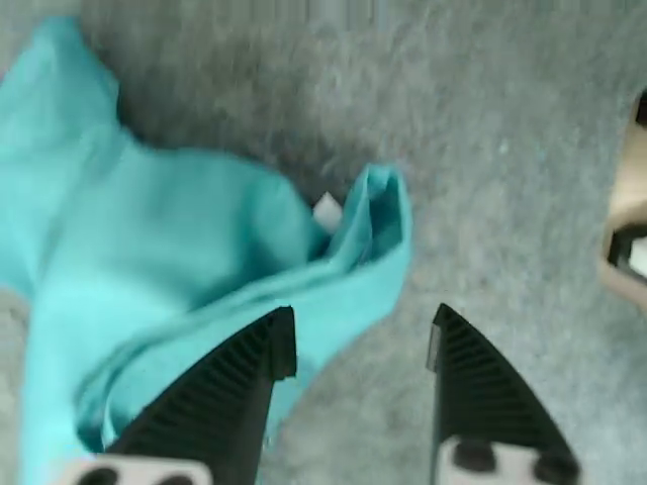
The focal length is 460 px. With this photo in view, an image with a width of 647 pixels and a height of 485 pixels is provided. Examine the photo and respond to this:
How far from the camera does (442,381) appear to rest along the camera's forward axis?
3.89 inches

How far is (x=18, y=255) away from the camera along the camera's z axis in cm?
19.8

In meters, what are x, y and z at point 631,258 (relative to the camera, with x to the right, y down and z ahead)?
(0.124, 0.006, 0.184)

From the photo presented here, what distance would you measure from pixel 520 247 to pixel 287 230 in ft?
0.316

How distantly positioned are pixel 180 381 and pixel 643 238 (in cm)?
18.2

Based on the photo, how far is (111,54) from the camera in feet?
0.592

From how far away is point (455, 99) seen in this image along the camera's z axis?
174 millimetres

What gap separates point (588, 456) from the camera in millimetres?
215

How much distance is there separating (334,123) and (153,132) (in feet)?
0.245

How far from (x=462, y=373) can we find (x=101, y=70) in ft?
0.563

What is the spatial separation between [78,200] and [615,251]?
0.714 feet

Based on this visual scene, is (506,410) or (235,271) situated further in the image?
(235,271)

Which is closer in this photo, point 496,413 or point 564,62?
point 496,413

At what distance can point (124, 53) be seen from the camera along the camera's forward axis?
180mm

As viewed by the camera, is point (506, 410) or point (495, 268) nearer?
point (506, 410)

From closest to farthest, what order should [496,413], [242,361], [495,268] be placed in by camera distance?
[496,413] → [242,361] → [495,268]

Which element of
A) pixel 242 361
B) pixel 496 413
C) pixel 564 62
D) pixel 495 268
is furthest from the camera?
pixel 495 268

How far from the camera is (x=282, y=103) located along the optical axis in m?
0.180

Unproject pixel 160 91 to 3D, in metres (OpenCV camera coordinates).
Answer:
(-0.064, -0.061, 0.183)

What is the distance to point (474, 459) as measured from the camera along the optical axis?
0.247ft

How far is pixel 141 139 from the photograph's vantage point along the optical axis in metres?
0.189

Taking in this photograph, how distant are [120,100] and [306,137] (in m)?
0.077

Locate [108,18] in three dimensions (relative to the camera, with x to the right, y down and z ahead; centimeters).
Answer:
(-8.2, -8.7, 17.6)
